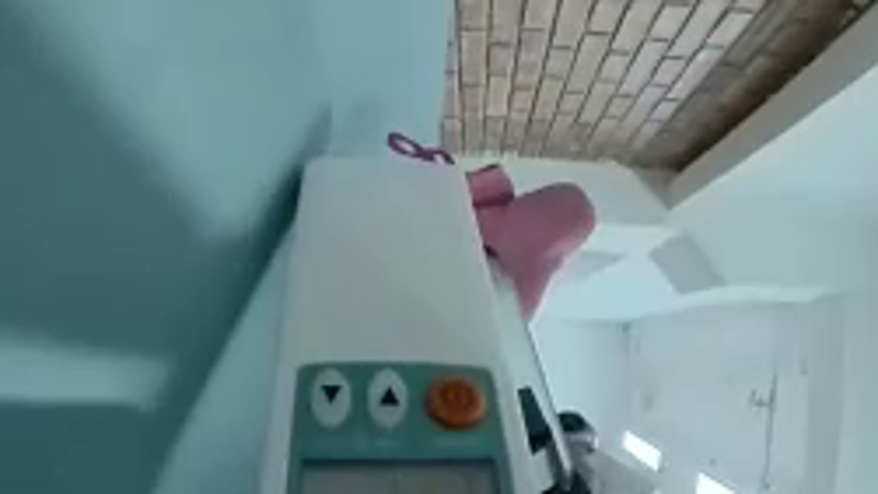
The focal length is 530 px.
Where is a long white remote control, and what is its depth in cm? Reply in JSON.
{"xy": [397, 457], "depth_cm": 9.1}
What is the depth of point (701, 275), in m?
1.56
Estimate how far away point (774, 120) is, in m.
0.92
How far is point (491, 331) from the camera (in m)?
0.11
